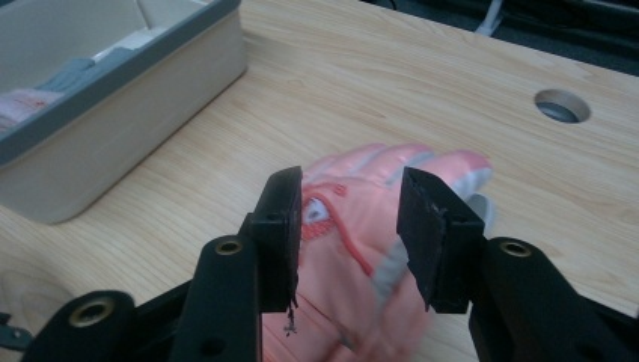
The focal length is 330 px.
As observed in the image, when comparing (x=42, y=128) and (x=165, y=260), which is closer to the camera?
(x=42, y=128)

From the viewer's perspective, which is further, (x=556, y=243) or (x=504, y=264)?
(x=556, y=243)

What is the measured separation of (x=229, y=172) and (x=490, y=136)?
0.234m

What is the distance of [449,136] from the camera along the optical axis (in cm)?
29.7

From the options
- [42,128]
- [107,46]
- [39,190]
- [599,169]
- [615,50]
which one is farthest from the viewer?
[615,50]

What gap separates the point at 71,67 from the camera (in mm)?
329

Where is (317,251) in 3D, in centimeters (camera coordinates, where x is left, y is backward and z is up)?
(0.1, -15.7, -3.4)

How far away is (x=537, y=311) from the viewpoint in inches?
2.03

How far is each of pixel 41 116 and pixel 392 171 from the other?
21.2cm

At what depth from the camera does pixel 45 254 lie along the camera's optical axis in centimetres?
23.9

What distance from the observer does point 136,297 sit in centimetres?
21.9

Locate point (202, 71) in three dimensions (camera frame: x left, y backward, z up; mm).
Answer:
(106, -299, 100)

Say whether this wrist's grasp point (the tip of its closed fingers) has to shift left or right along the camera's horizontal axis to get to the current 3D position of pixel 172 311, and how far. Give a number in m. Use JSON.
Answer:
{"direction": "left", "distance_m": 0.038}

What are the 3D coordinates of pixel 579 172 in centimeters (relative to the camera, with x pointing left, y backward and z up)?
(-21.6, -26.9, 0.6)

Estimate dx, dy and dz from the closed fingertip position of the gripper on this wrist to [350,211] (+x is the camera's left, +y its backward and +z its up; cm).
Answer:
(-0.7, -5.2, -0.9)

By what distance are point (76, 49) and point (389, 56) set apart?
1.152ft

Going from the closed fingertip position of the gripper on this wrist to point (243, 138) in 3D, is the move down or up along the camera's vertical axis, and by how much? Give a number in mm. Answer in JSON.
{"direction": "up", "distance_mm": 46}

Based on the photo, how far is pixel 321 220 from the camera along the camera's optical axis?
163 mm

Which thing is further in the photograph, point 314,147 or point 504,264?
point 314,147

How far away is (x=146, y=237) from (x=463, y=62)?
14.07 inches

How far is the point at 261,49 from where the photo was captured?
38.6cm

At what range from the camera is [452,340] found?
0.198 metres

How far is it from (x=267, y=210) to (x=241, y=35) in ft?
0.966

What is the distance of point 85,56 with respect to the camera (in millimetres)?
372

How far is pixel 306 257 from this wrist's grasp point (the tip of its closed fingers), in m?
0.054

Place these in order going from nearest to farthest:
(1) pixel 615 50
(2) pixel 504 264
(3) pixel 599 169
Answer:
(2) pixel 504 264
(3) pixel 599 169
(1) pixel 615 50

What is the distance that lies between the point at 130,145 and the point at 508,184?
310 millimetres
